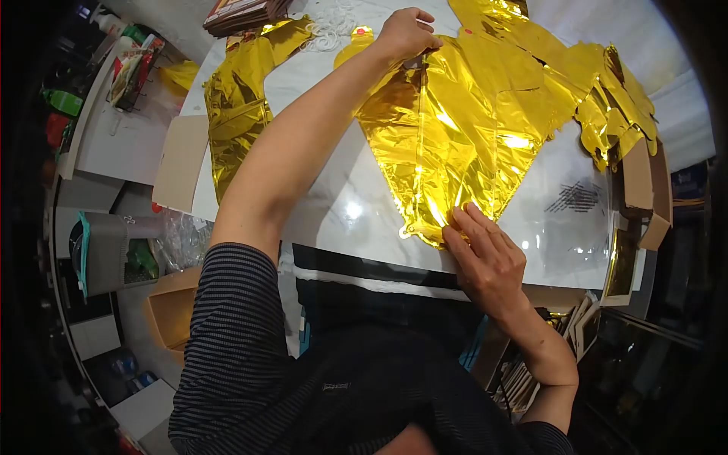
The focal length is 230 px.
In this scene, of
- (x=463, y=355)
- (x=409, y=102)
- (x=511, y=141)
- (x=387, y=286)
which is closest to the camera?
(x=511, y=141)

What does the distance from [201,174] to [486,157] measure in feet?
1.566

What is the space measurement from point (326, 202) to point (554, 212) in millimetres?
365

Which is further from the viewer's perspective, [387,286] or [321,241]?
[387,286]

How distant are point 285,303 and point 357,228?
81.8 cm

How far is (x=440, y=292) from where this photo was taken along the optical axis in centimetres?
47.2

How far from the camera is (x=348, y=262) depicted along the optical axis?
0.592 metres

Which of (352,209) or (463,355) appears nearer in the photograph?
(352,209)

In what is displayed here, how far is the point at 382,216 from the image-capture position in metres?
0.313

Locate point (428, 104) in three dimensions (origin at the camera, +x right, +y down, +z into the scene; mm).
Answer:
(90, -170, 307)

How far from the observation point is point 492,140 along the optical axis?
302mm

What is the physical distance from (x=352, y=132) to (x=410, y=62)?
165 millimetres

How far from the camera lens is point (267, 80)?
13.36 inches

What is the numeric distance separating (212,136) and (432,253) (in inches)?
16.79

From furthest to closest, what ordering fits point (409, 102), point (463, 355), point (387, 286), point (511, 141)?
point (463, 355), point (387, 286), point (409, 102), point (511, 141)

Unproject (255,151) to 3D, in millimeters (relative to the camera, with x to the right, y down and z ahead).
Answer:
(-104, -63, 191)

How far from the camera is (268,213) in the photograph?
20.3 centimetres

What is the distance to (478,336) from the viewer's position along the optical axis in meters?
0.582

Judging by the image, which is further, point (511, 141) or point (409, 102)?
point (409, 102)

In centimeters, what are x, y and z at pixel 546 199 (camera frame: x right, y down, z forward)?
(28.7, -3.2, 29.2)

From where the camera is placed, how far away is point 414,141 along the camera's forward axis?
12.41 inches

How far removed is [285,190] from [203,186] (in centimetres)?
25.2

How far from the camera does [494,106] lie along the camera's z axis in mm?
299
